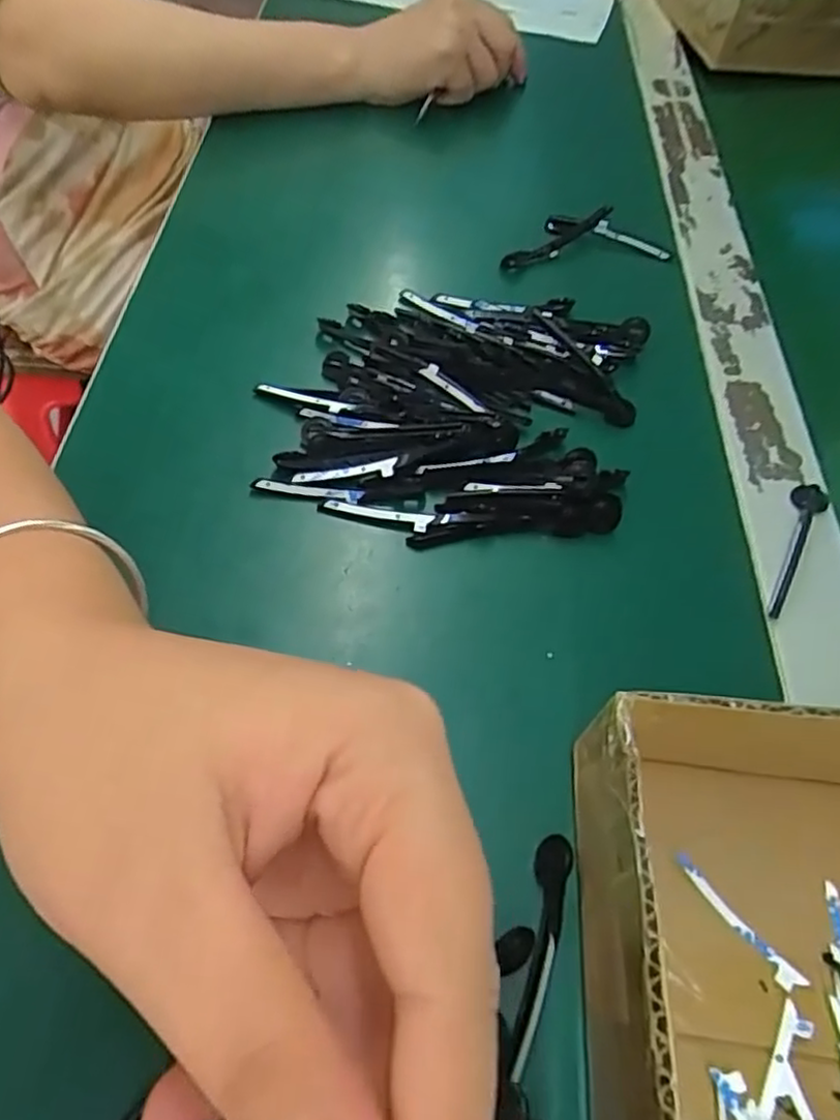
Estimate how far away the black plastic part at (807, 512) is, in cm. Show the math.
Endpoints: (804, 483), (776, 620)
True size: about 5.8 cm
Size in the image = sqrt((804 - 776)^2 + (620 - 483)^2) = 140 px
Focal length: about 710 px
Distance = focal length * true size / size in the image = 710 * 5.8 / 140 = 29.4 cm
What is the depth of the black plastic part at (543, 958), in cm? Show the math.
Endpoints: (550, 834), (518, 1084)
True size: about 7.4 cm
Size in the image = sqrt((550 - 518)^2 + (1084 - 834)^2) = 252 px
Distance = focal length * true size / size in the image = 710 * 7.4 / 252 = 20.8 cm
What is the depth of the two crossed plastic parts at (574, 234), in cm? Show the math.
Endpoints: (500, 264), (671, 252)
True size: about 9.8 cm
Size in the image = sqrt((671 - 500)^2 + (264 - 252)^2) = 171 px
Distance = focal length * true size / size in the image = 710 * 9.8 / 171 = 40.7 cm
